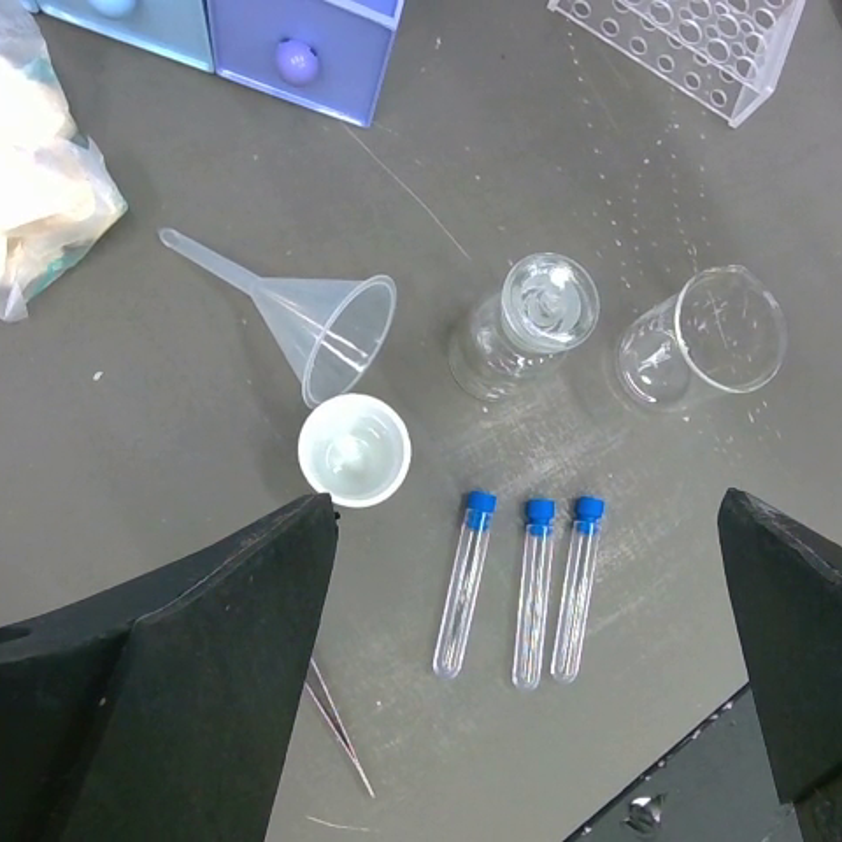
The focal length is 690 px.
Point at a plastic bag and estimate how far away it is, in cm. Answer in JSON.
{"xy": [32, 192], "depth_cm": 25.6}
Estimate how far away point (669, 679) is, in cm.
34.3
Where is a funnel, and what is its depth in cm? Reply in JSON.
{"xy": [318, 323], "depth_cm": 26.3}
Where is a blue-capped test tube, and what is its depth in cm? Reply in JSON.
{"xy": [481, 504], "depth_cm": 32.0}
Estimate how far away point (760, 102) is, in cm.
40.2
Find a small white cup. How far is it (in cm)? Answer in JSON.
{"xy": [356, 451], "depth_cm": 28.4}
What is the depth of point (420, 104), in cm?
35.2
